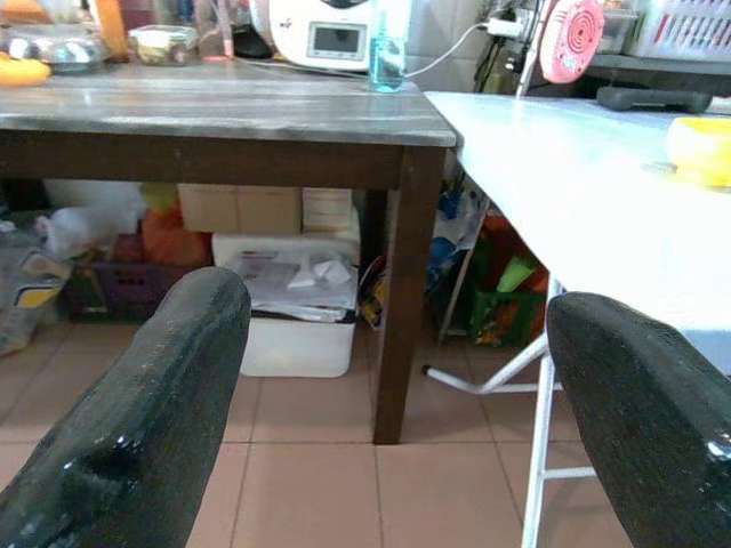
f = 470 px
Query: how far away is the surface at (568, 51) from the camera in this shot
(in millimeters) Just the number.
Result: 856
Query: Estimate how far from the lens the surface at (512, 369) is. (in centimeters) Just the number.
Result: 89.7
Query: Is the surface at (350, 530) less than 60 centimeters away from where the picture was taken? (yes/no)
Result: No
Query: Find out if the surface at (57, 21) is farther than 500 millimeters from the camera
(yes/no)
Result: Yes
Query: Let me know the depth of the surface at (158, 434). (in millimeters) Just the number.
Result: 60
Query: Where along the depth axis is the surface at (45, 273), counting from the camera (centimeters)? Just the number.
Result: 119.4
